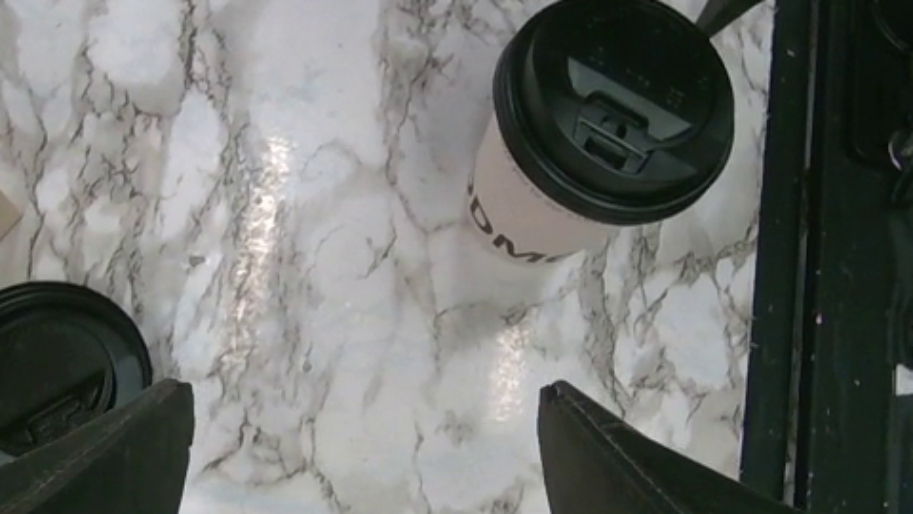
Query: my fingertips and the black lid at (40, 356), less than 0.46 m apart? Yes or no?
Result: Yes
